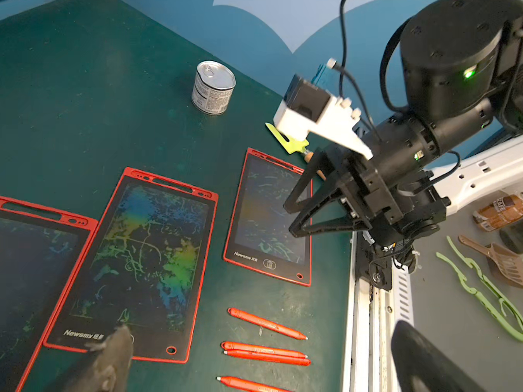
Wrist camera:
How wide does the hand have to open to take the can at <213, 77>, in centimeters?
roughly 7.0 cm
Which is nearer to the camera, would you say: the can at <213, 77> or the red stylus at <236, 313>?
the red stylus
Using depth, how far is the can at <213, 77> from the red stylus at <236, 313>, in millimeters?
roughly 367 mm
